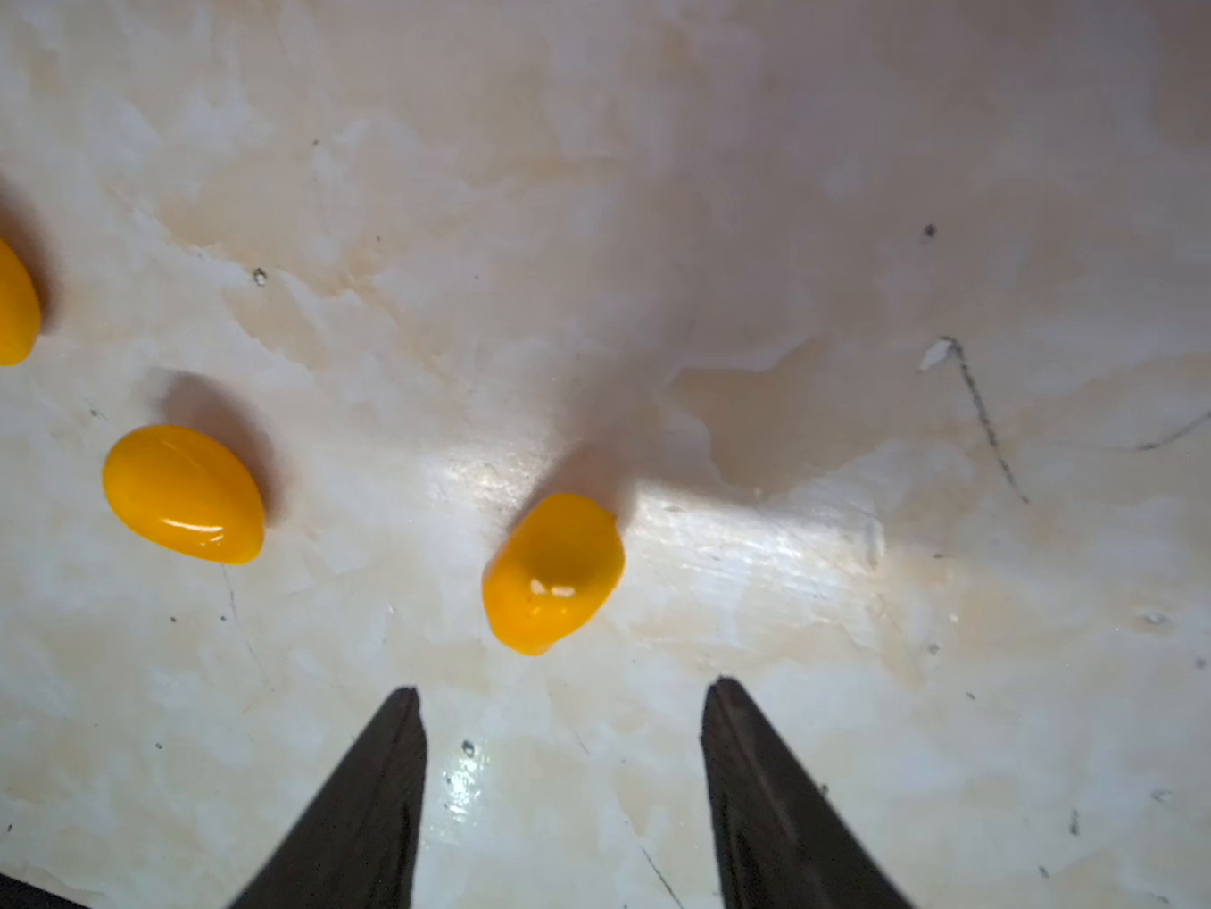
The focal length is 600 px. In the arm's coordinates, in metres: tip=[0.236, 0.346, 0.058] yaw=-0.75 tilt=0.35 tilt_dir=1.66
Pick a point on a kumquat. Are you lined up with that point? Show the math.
Kumquat: pixel (552, 574)
Where the gripper would land: (593, 610)
Error right in the image ≈ -0.008 m
Error up in the image ≈ 0.007 m
Image right, in the arm's axes = (cos(yaw), sin(yaw)) = (cos(-0.75), sin(-0.75)) = (0.732, -0.682)
Image up, in the arm's axes = (-sin(yaw), cos(yaw)) = (0.682, 0.732)
Move = error right × image right + error up × image up = -0.008 × (0.732, -0.682) + 0.007 × (0.682, 0.732) = (-0.001, 0.011) m
Goal = tip + move = (0.236, 0.346) + (-0.001, 0.011) = (0.235, 0.357) m
Distance to move = √((-0.001)² + 0.011²) = 0.011 m
Lined up (within 0.02 m)? 0.011 < 0.02, so yes
